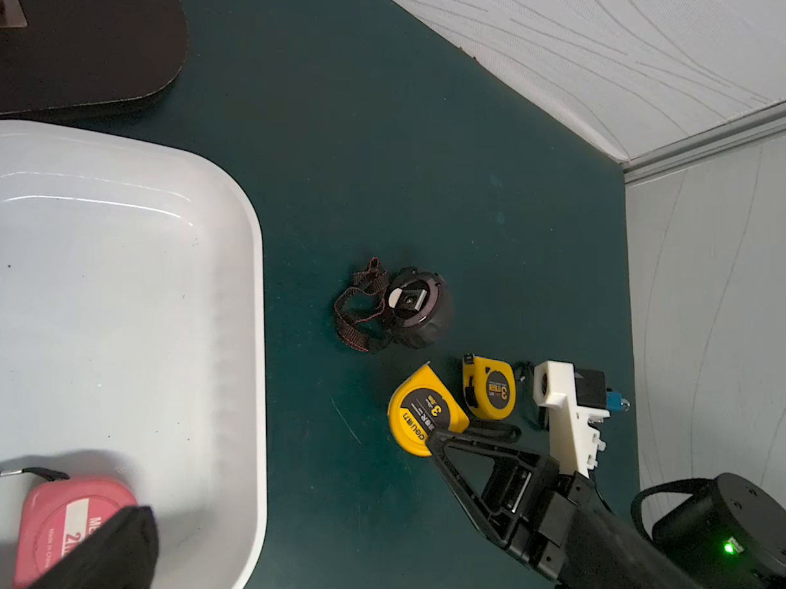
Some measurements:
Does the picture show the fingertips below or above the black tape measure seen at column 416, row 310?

Below.

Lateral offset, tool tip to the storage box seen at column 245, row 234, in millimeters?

Left 76 millimeters.

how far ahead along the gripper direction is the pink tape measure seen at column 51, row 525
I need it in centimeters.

9.0 centimeters.

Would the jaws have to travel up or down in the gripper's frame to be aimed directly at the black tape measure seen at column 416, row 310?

Down.

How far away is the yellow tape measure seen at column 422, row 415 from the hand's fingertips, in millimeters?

246 millimeters.

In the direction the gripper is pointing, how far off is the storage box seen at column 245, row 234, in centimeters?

20.2 centimeters.

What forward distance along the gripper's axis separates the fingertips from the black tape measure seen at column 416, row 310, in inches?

9.7 inches.

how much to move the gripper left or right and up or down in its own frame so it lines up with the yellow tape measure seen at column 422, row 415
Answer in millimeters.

Right 45 millimeters, then down 143 millimeters.

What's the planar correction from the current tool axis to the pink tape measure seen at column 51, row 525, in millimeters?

Left 165 millimeters, then down 120 millimeters.

